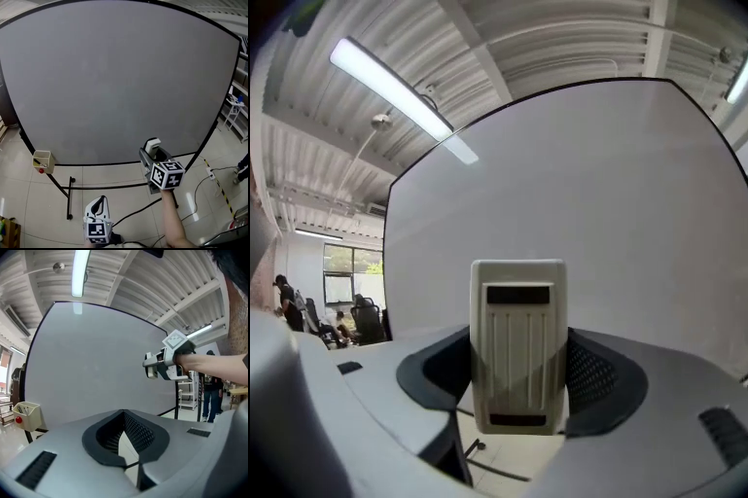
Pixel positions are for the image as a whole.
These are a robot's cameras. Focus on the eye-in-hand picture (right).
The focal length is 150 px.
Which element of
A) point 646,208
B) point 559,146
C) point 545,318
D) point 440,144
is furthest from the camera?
point 440,144

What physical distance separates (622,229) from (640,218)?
3.8 centimetres

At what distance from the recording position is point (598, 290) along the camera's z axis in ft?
0.618

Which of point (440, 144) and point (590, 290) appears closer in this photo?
point (590, 290)

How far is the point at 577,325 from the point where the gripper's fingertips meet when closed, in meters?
0.161

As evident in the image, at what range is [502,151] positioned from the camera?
0.305 m

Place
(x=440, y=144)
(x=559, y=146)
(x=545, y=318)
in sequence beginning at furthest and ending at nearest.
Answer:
(x=440, y=144) > (x=559, y=146) > (x=545, y=318)

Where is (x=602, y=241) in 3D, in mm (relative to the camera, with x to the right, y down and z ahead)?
(159, -12, 193)

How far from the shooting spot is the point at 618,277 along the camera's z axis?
0.175m

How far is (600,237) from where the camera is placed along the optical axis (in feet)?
0.638

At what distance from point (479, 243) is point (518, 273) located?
0.236 m

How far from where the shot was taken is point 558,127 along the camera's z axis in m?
0.244

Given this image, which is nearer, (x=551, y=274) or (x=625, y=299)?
(x=551, y=274)

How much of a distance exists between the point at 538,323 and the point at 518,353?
2.0cm

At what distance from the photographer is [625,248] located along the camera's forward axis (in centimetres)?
17.4

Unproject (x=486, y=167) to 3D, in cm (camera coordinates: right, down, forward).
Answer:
(-3.2, -19.2, 31.9)

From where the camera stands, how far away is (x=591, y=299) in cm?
19.2

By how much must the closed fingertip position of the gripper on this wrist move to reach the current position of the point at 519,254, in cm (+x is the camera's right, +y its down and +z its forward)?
(2.9, -4.3, 15.1)

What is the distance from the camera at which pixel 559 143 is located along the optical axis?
0.240 m

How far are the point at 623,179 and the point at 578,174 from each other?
7.9 cm

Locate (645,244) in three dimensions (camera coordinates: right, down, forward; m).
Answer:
(0.220, -0.007, 0.158)

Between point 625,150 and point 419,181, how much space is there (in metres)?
0.591

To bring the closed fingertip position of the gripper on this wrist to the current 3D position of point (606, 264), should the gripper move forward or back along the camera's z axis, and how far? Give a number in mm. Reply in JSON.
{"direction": "forward", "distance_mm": 80}

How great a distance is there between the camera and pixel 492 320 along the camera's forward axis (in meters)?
0.070

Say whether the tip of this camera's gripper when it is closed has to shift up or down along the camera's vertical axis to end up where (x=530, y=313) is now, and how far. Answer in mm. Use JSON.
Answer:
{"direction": "up", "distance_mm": 21}

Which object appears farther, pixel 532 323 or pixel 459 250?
pixel 459 250

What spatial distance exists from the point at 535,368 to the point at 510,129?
16.99 inches
